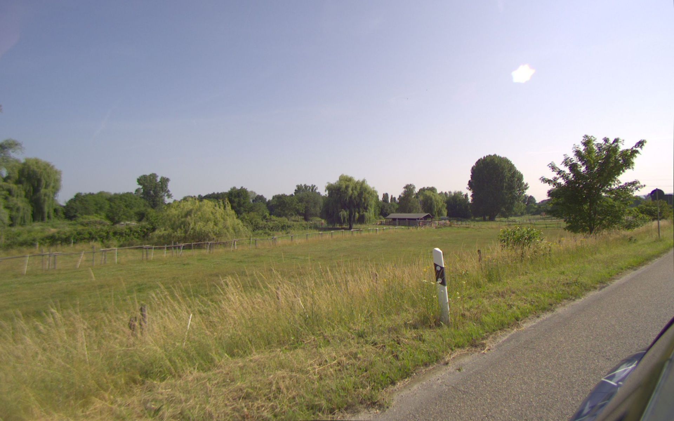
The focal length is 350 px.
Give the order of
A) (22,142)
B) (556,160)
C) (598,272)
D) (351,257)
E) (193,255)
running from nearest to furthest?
(598,272), (556,160), (351,257), (193,255), (22,142)

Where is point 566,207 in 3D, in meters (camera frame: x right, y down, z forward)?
(14.09, 0.08, 20.99)

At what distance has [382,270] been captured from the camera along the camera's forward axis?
20847 mm

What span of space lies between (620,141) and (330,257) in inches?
820

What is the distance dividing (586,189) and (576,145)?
3.14m

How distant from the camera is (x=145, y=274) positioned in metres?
21.3

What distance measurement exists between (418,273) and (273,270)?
893 centimetres

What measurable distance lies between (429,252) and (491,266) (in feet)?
78.3

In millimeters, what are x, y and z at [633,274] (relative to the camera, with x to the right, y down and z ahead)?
(7299, 1589, 8452)

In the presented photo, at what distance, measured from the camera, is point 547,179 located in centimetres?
2332

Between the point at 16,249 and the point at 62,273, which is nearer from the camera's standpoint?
the point at 62,273

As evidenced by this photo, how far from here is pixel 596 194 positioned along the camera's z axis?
20.7 metres

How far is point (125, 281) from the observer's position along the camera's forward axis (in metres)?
19.2

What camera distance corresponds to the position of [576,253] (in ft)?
40.7

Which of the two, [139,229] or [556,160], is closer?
[556,160]

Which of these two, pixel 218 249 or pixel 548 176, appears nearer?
pixel 548 176

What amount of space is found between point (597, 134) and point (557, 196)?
4.77 metres

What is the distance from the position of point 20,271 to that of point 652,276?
3342cm

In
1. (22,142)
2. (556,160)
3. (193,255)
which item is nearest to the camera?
(556,160)

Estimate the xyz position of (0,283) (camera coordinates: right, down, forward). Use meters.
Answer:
(-18.76, 4.19, 19.72)

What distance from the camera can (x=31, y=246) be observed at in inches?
1517

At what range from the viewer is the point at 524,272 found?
30.8ft

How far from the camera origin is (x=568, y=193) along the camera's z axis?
21434 millimetres
